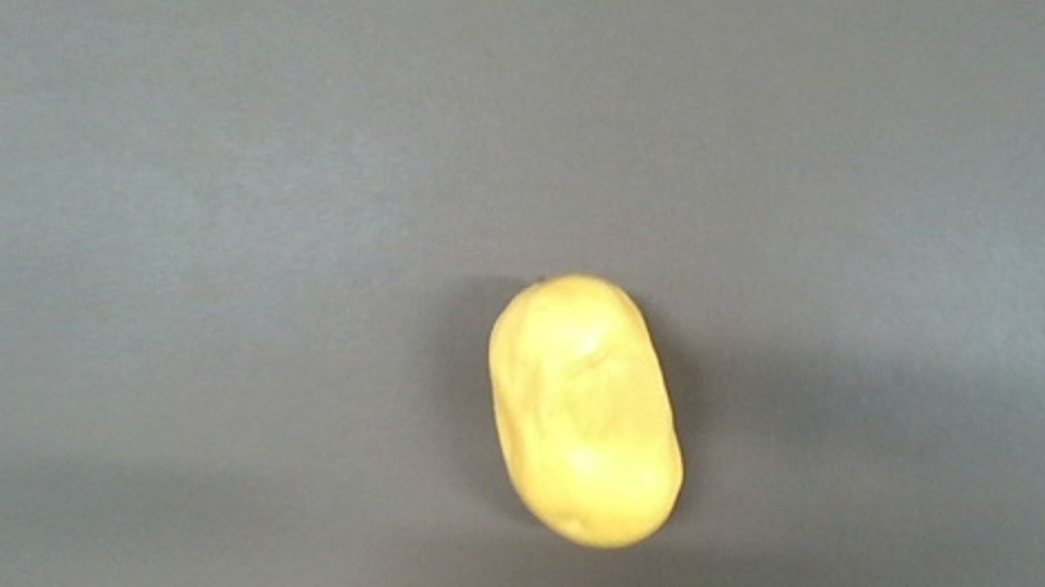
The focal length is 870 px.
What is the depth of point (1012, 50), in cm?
30.9
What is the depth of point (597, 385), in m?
0.259
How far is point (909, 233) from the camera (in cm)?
31.4
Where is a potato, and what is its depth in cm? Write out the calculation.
Location: (579, 387)
Opposite edges: (549, 279), (615, 546)
Span in pixels = sqrt((615 - 549)**2 + (546 - 279)**2) = 275 px
Real span ~ 8.7 cm
Depth = focal length * real span / span in pixels = 870 * 8.7 / 275 = 27.5 cm
